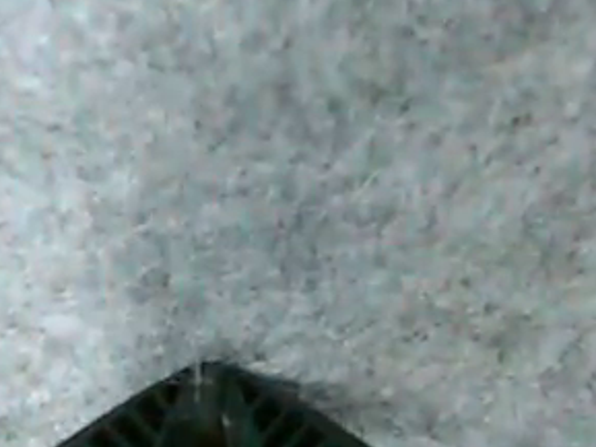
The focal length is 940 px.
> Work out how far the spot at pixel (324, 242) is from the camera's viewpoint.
about 11.4 cm
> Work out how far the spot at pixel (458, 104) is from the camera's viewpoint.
about 10.9 cm
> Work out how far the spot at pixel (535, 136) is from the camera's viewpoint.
about 11.1 cm
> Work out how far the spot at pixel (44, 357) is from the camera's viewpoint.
about 11.7 cm
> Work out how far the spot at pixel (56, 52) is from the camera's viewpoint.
about 10.6 cm
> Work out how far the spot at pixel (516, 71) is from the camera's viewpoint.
about 10.8 cm
